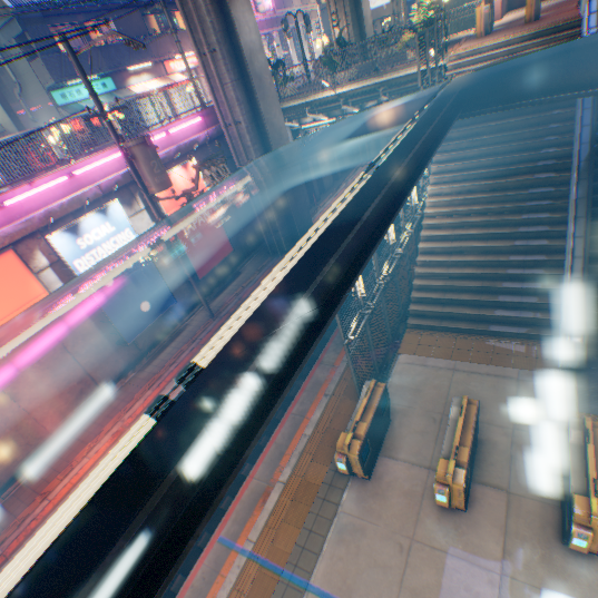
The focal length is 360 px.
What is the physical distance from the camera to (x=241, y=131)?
1583cm

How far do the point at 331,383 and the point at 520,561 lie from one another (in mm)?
5776

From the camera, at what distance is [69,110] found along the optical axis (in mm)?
21636

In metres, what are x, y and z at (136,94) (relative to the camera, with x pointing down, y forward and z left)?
(-13.61, 24.74, 10.88)

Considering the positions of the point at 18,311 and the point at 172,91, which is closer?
the point at 18,311

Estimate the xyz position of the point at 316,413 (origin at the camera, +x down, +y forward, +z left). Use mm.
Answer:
(3203, 9705, -491)

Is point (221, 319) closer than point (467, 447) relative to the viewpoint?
No

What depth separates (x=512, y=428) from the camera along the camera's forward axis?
25.6 ft

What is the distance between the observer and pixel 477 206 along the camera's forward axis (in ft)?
37.8

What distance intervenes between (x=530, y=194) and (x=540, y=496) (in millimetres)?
8396

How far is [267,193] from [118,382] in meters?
10.4

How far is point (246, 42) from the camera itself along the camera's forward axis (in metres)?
14.7

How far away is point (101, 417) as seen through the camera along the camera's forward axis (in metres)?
12.2

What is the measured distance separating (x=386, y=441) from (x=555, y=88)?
726 cm

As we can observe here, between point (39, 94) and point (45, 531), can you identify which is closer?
point (45, 531)

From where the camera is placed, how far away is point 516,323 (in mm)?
10003

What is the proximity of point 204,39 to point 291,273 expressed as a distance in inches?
622

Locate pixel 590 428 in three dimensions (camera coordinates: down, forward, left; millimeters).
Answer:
(2294, 6143, -5150)

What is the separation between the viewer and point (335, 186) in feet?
83.7

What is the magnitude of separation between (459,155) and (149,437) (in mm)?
13818

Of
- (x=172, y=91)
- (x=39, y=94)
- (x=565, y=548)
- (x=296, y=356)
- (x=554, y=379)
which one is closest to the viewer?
(x=296, y=356)

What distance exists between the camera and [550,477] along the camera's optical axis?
22.3 ft

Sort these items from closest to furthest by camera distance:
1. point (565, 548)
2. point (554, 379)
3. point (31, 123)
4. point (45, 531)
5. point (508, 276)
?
point (45, 531), point (565, 548), point (554, 379), point (508, 276), point (31, 123)
